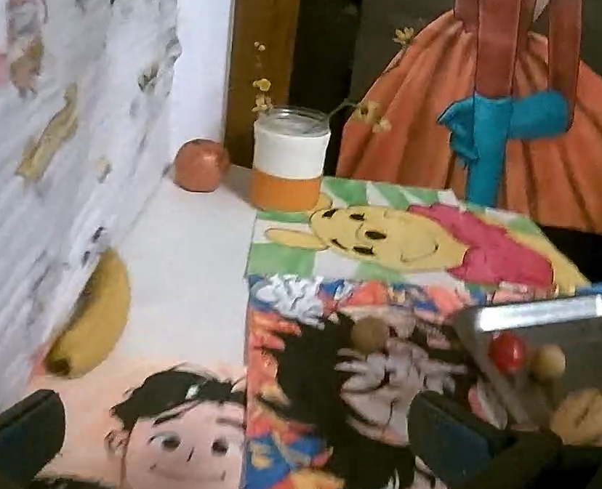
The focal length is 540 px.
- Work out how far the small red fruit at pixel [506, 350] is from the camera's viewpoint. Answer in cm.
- 38.4 cm
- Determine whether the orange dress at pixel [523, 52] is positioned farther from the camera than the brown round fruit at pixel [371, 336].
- Yep
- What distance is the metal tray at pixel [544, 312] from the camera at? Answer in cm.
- 45.6 cm
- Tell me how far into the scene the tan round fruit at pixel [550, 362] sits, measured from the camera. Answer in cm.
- 37.6 cm
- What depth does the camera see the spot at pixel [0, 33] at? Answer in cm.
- 16.7 cm
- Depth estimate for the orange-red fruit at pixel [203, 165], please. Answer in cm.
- 60.0 cm
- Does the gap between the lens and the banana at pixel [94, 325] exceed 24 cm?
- Yep
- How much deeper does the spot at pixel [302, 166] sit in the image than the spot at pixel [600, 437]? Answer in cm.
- 29.7 cm
